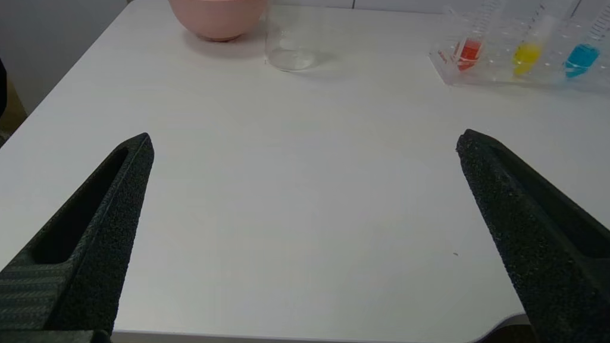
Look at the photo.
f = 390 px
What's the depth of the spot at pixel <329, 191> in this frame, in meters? 0.354 m
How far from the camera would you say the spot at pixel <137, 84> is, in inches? 17.8 in
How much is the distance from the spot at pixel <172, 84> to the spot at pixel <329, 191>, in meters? 0.247 m
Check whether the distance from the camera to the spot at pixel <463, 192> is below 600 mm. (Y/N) Y
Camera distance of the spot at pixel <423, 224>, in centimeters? 33.6 cm
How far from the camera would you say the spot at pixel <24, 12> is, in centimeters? 74.4 cm
